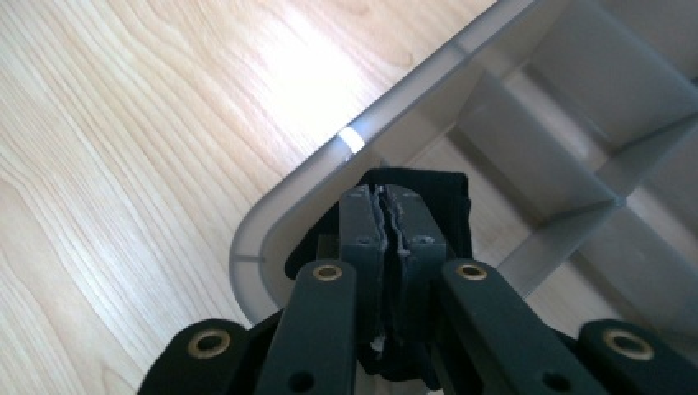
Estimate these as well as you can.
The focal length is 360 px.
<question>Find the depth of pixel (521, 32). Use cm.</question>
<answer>14.3</answer>
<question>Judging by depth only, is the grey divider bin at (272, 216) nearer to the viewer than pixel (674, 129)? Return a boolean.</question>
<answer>True</answer>
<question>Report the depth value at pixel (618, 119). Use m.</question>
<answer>0.187</answer>
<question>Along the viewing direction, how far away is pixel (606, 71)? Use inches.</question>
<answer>6.9</answer>
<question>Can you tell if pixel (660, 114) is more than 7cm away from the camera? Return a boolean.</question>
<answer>True</answer>
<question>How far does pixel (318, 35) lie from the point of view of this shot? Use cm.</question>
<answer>20.8</answer>
